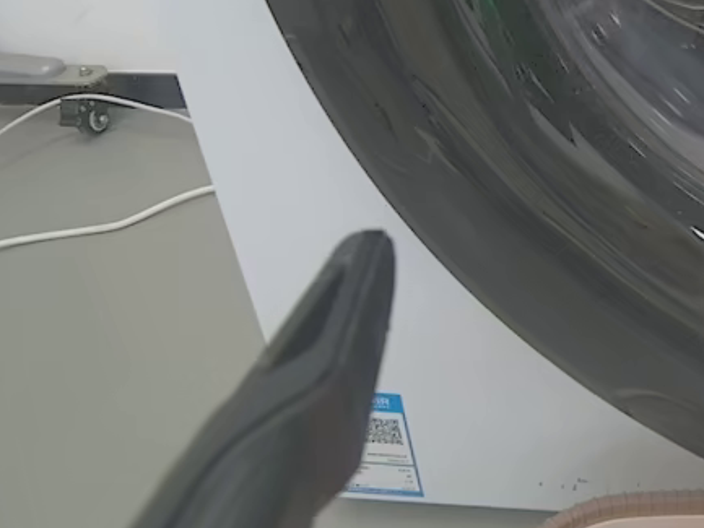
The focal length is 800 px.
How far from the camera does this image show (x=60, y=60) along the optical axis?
3.814ft

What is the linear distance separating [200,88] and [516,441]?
271 mm

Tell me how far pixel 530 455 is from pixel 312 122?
0.252 meters

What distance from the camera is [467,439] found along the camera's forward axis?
50.0cm

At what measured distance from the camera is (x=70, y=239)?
961mm

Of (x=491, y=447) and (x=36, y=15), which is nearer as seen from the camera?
(x=491, y=447)

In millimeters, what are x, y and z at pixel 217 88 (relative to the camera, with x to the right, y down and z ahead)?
(-59, -79, 383)

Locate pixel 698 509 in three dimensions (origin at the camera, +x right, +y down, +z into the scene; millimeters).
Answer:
(172, 127, 384)

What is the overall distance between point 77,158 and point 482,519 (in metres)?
0.737

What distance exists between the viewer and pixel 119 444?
2.350 ft

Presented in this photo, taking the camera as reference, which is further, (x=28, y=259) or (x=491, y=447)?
(x=28, y=259)

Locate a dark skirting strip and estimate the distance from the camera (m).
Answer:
[147, 90], 1.156 m

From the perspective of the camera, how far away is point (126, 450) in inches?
27.92

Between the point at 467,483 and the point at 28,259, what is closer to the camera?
the point at 467,483

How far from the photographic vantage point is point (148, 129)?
1125mm

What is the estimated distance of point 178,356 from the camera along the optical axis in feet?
2.569

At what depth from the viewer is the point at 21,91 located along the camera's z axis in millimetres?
1194

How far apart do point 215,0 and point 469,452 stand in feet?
1.004
